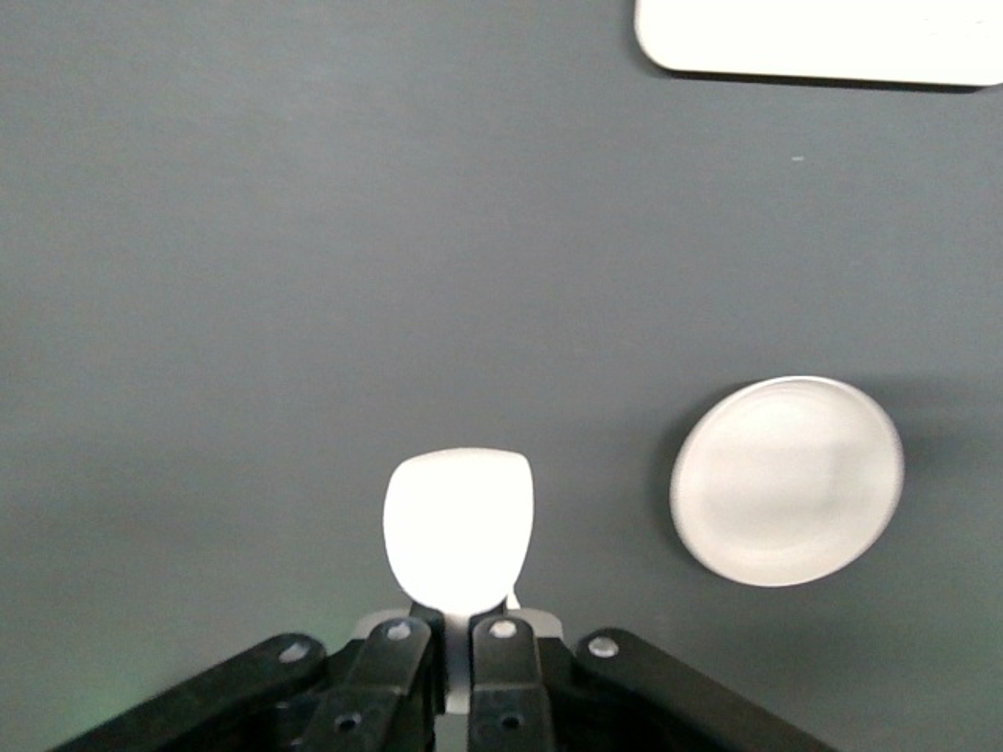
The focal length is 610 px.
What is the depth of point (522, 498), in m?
0.150
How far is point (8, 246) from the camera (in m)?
0.487
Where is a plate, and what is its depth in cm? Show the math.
Location: (789, 473)
Edges: (673, 480), (901, 480)
Apparent span = 901 - 673 = 228 px
True span ≈ 20.3 cm
Distance from the camera = focal length · true span / apparent span = 610 · 20.3 / 228 = 54.3 cm
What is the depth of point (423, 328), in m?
0.510
